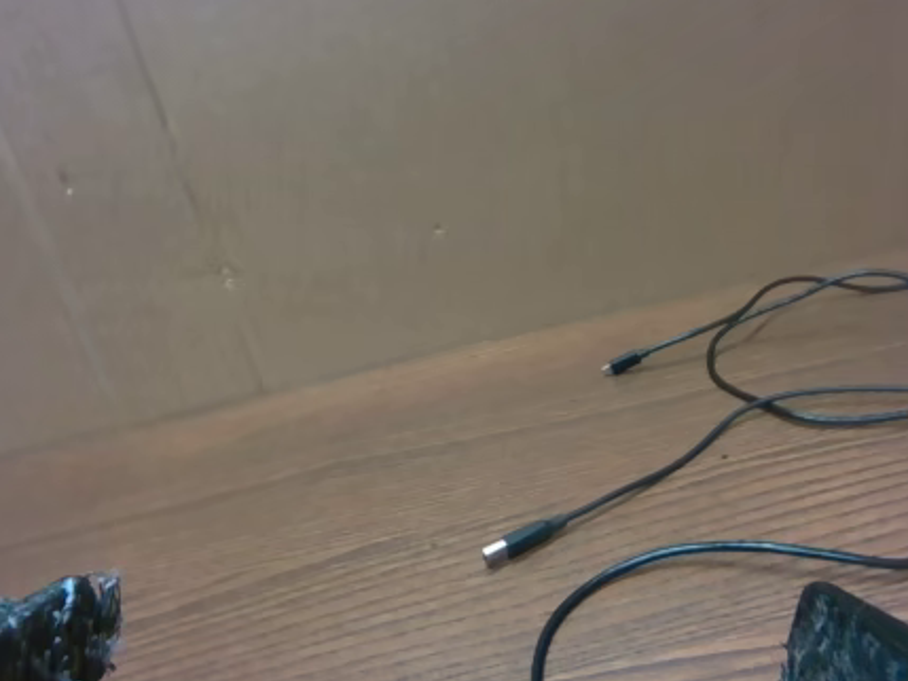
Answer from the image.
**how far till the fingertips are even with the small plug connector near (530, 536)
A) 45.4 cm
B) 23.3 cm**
B)

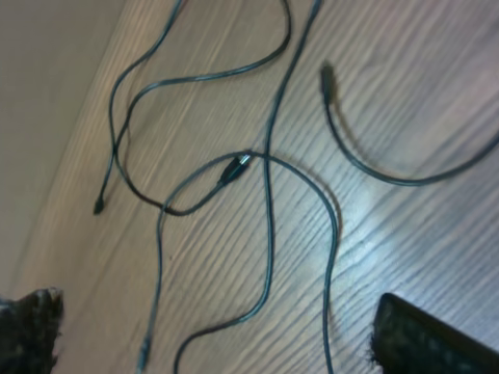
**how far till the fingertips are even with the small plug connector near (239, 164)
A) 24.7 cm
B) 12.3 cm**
A)

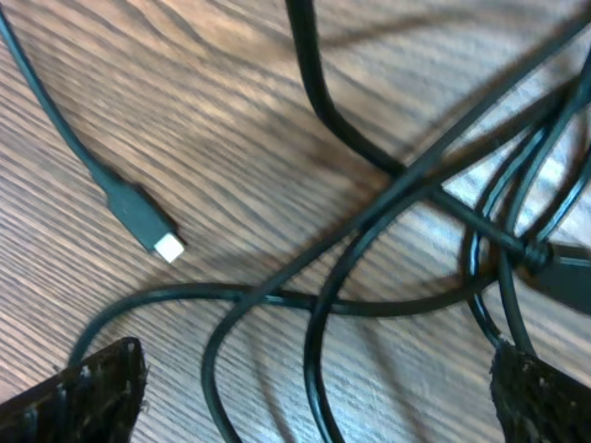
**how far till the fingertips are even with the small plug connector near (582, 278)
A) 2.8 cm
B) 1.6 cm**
A)

